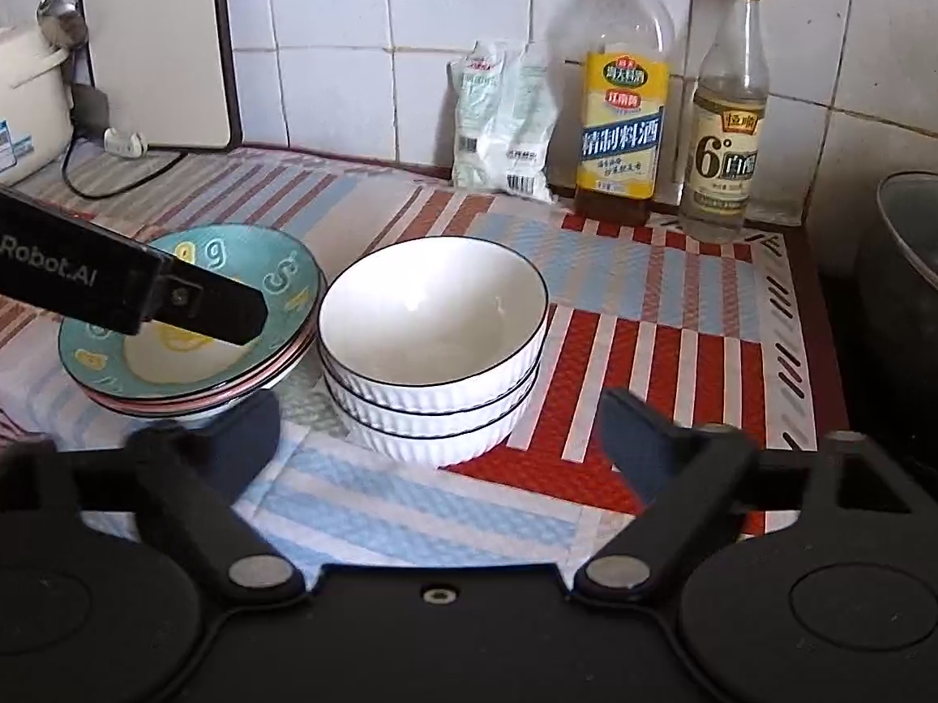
The white plastic bag length? Answer in a sentence.
Answer: Based on the photo, the length of the white plastic bag is estimated at 15.2 cm.
Teleop here, how wide is the white plastic bag so I can set the jaws? Answer in a sentence.
Answer: For the white plastic bag, the width is 9.7 cm.
Compute the depth of the smaller white bowl at (x=440, y=452) in camera coordinates. Answer in a sentence.
Answer: The picture puts the smaller white bowl at (x=440, y=452) at a depth of 29.2 cm.
How far into the scene is the white plastic bag, counting from the camera? Answer in a sentence.
Answer: The depth of the white plastic bag is 57.5 cm.
What's the as-the-crow-flies distance from the smaller white bowl at (x=440, y=452) to the white plastic bag at (x=508, y=111)? Answer in a sentence.
Answer: The segment joining the smaller white bowl at (x=440, y=452) and the white plastic bag at (x=508, y=111) has a length of 37.8 cm.
